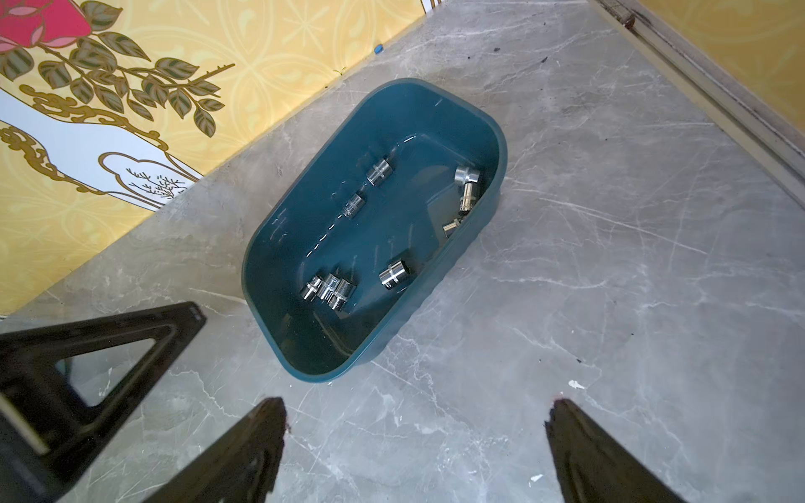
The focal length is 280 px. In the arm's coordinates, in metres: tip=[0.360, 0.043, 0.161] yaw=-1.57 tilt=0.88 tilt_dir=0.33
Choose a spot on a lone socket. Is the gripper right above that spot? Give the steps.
Lone socket: pixel (394, 273)
Spot straight below the gripper: (478, 384)
Offset right in the picture ≈ -0.072 m
Offset up in the picture ≈ 0.092 m
Picture right, in the arm's axes = (cos(yaw), sin(yaw)) = (cos(-1.57), sin(-1.57)) = (0.001, -1.000)
Picture up, in the arm's axes = (-sin(yaw), cos(yaw)) = (1.000, 0.001)
Move = offset right × picture right + offset up × picture up = -0.072 × (0.001, -1.000) + 0.092 × (1.000, 0.001) = (0.092, 0.072) m
Target = tip + move = (0.360, 0.043) + (0.092, 0.072) = (0.452, 0.115) m
Length of the move = √(0.092² + 0.072²) = 0.117 m
Lined up (within 0.02 m)? 0.117 ≥ 0.02, so no
